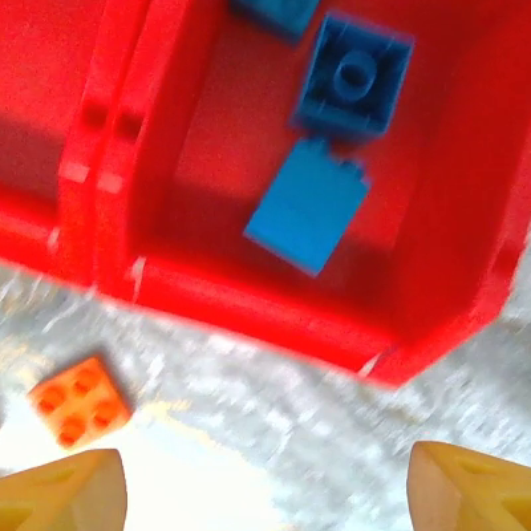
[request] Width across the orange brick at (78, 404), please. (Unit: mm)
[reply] 32
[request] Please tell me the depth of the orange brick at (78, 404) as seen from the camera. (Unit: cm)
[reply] 21.5
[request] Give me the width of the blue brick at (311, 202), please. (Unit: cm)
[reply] 3.1
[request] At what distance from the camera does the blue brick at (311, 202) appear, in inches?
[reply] 7.3
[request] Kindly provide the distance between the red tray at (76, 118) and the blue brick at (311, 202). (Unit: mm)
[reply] 84
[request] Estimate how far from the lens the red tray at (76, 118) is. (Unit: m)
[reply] 0.137
